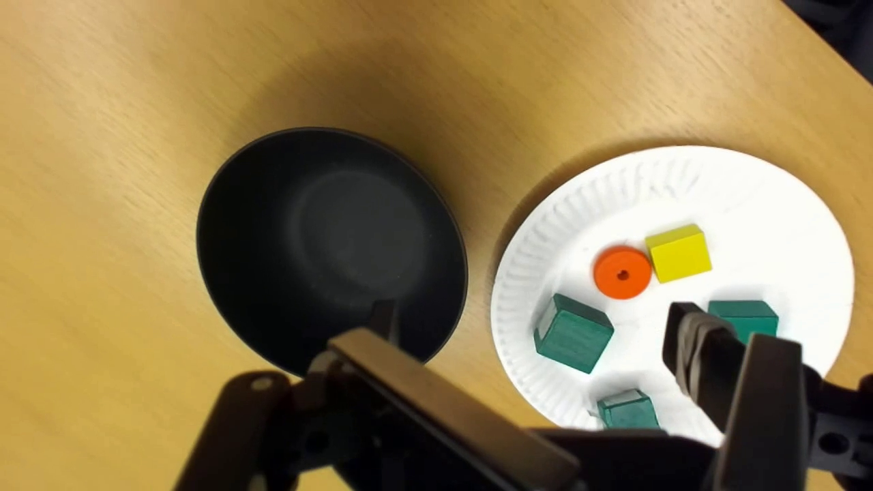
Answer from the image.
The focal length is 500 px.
1. Grasp planning: width of the orange disc @ (623, 268)? [millimetres] Leave out the unit.
38
2. depth from camera for the plate @ (665, 188)
[millimetres] Leave out the unit.
317
